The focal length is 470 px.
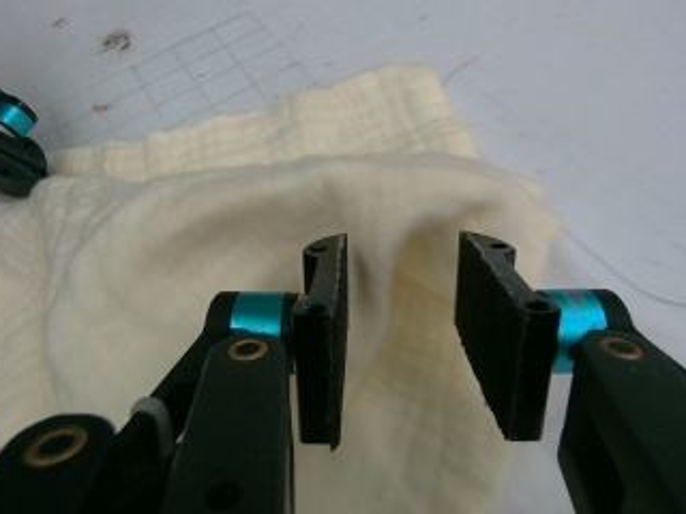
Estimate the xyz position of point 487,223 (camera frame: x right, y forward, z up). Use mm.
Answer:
(46, 146, 10)

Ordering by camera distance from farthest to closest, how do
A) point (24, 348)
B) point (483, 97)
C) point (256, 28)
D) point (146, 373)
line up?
point (256, 28) > point (483, 97) > point (24, 348) > point (146, 373)

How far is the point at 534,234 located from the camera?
159mm

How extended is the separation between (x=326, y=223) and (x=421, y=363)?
0.177ft

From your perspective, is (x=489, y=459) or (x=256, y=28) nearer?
(x=489, y=459)

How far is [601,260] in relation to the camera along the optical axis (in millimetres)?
156

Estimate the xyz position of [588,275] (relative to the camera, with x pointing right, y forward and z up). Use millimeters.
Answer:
(83, 154, -6)

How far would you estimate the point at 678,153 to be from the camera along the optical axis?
0.564 feet

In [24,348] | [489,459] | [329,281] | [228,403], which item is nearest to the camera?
[228,403]

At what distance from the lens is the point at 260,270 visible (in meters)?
0.17

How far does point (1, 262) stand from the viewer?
0.20m

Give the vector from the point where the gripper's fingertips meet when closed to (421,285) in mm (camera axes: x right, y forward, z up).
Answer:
(14, 43, -3)

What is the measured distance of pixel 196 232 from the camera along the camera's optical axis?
0.16 meters

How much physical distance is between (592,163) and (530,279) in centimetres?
6.0

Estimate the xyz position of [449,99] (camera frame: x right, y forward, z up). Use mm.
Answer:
(47, 204, 70)

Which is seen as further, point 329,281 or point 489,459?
point 489,459

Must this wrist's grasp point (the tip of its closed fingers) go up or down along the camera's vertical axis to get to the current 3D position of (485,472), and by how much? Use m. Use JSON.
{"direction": "down", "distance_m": 0.054}

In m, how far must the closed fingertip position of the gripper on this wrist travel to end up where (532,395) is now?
0.04

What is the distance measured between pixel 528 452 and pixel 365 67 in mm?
179

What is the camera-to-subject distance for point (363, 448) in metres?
0.14

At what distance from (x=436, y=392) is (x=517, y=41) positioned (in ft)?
0.56

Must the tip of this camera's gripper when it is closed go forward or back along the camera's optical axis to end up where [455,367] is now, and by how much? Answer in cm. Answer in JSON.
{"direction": "forward", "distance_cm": 3.4}

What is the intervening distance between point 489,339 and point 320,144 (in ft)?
0.45

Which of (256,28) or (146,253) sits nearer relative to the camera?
(146,253)

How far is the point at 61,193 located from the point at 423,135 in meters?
0.15

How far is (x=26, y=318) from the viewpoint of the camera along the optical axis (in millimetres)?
182

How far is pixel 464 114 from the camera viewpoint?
199 millimetres
